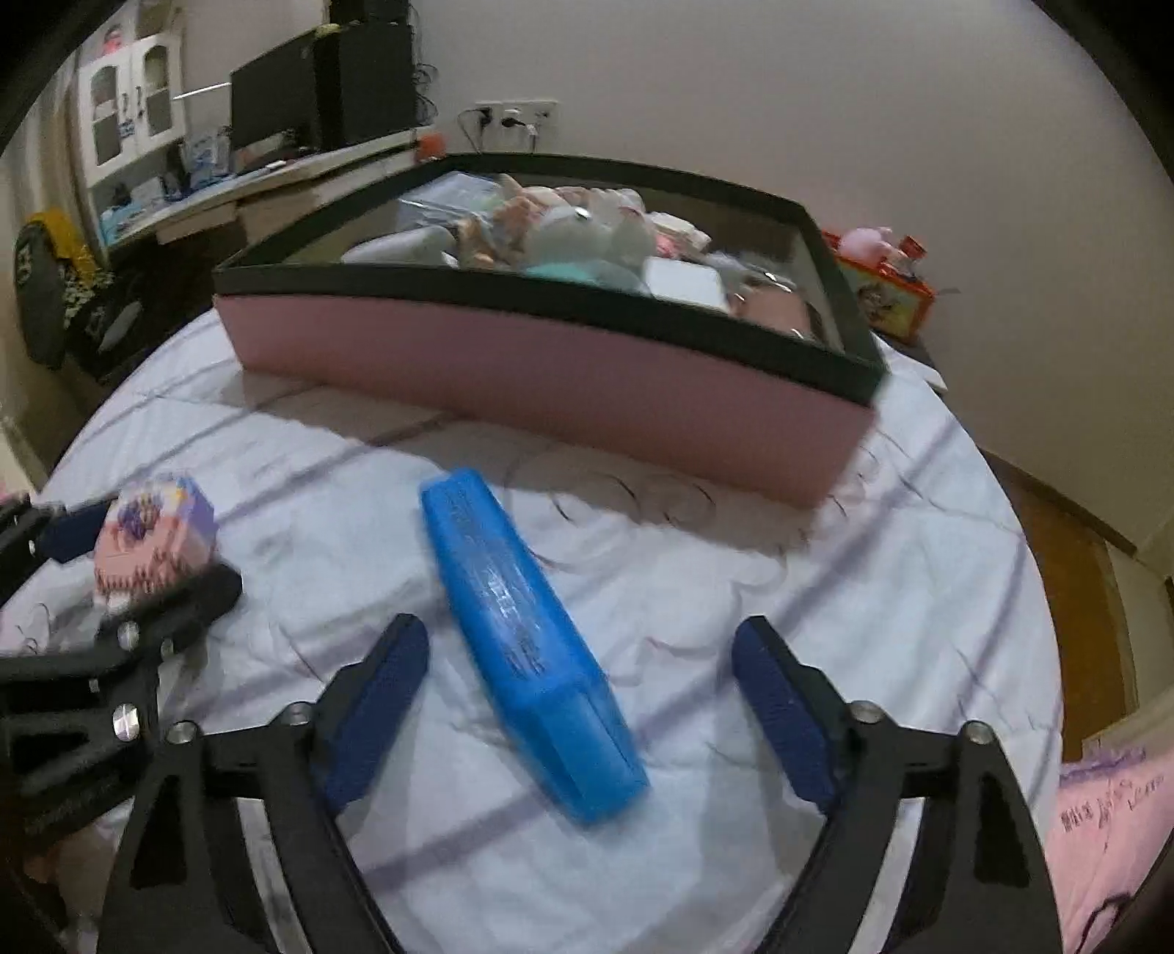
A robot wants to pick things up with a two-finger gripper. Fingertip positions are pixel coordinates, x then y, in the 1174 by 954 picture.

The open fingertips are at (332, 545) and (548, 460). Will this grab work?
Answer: No

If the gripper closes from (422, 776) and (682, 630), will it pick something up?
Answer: Yes

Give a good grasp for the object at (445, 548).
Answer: [[437, 669], [595, 596]]

